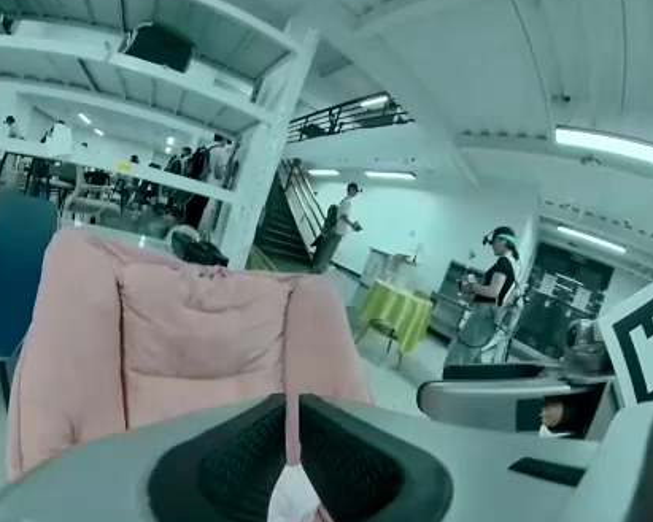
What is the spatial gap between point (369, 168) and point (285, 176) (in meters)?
1.77

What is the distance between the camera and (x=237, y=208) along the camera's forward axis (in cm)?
138.2

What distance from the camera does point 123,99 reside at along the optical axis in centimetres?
93.9

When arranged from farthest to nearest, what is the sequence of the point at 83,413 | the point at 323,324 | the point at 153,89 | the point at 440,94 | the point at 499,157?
the point at 499,157 → the point at 440,94 → the point at 153,89 → the point at 323,324 → the point at 83,413

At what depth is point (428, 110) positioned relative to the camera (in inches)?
93.91

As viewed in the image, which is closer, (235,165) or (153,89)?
(153,89)

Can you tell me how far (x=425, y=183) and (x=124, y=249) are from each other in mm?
4563

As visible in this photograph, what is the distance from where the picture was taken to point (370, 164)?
15.407 ft

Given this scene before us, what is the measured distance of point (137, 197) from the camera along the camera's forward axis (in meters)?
4.12

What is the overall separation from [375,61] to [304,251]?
3.16 meters

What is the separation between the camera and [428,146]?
3404mm

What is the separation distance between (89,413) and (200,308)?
251 mm

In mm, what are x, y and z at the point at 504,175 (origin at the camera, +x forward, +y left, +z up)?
(3206, -2703, 1307)

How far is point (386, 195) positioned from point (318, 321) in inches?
175.06

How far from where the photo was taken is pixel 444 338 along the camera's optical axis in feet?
11.58

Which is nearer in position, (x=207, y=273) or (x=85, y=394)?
(x=85, y=394)

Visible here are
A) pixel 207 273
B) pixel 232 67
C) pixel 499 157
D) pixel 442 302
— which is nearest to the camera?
pixel 207 273

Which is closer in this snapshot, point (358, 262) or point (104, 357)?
point (104, 357)

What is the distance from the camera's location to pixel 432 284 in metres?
3.84

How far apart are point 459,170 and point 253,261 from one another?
3685 millimetres

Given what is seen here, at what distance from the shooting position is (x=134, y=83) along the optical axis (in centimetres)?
76.5

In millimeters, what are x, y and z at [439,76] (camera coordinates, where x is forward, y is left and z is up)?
(1957, -1129, 1771)

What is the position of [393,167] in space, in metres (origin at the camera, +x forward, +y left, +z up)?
(4.405, -1.277, 1.765)
